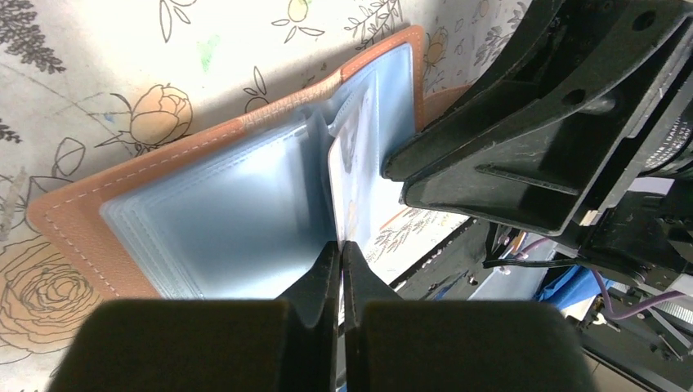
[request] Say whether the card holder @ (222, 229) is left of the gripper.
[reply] Yes.
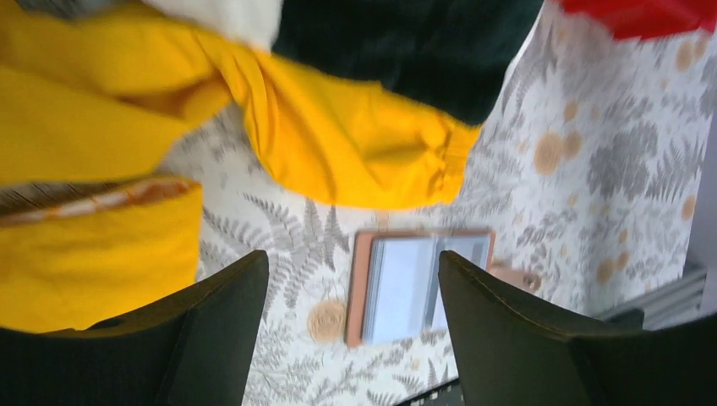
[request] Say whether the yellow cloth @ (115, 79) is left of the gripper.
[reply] Yes.
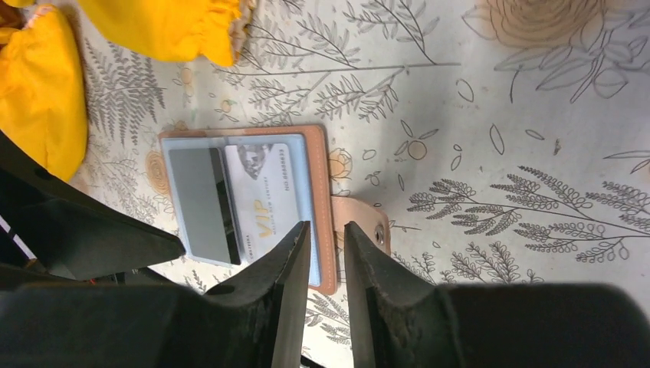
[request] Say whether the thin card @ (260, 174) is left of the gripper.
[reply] Yes.
